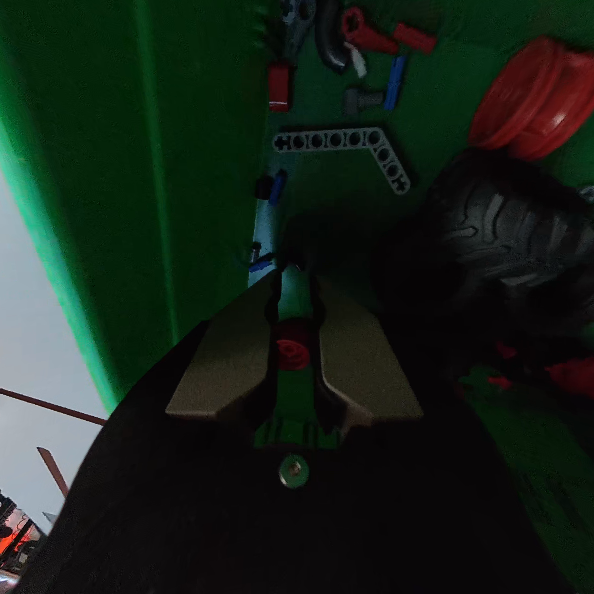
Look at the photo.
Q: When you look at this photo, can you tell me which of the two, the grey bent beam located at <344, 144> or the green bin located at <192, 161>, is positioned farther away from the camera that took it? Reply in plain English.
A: The grey bent beam lies farther out.
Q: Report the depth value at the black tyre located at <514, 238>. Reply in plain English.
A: I'd estimate 7.6 centimeters.
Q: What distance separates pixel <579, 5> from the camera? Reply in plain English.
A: About 6.3 centimeters.
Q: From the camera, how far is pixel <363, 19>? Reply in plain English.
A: That's 8.9 centimeters.
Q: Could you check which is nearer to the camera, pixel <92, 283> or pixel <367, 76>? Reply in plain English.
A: Pixel <92, 283>, by the look of it.
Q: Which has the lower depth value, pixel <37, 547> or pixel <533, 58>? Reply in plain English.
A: It's pixel <533, 58>.
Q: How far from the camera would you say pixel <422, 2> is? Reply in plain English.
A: Depth: 7.6 centimeters.
